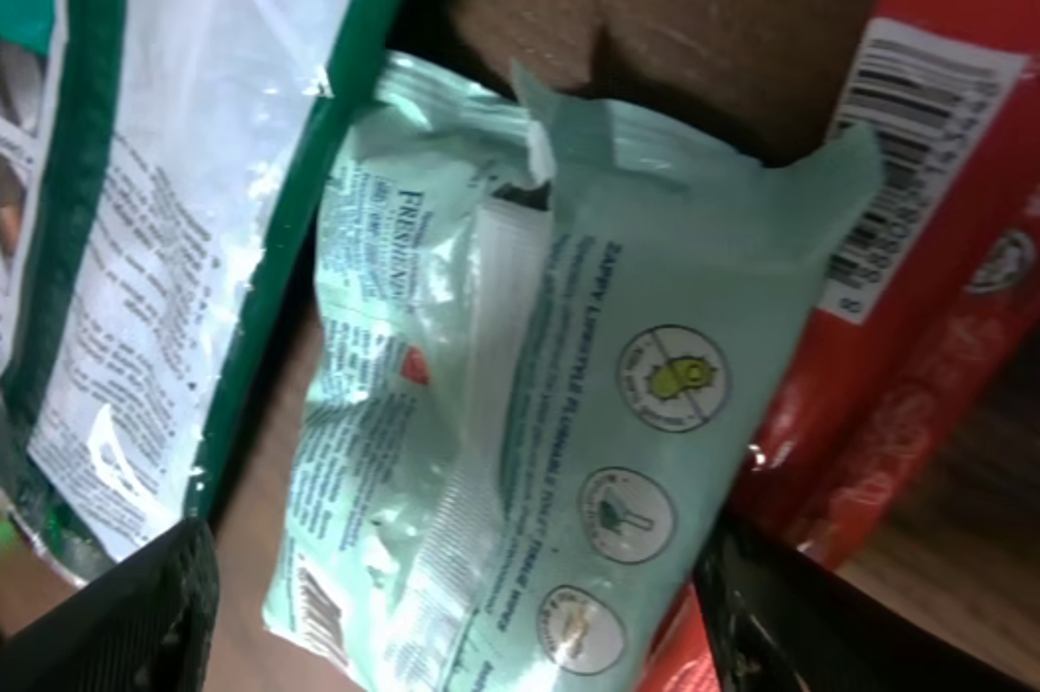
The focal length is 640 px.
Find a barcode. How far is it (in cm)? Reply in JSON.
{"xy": [930, 86], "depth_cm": 7.4}
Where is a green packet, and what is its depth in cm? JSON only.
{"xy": [574, 258], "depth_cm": 8.3}
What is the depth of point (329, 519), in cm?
11.6
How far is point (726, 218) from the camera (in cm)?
8.0
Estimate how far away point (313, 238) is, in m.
0.13
